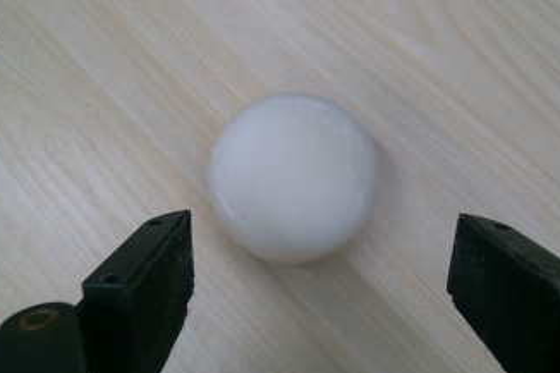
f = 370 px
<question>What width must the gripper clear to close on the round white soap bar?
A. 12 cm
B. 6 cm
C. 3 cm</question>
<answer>B</answer>
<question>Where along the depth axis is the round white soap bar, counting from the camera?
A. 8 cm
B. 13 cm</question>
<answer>B</answer>
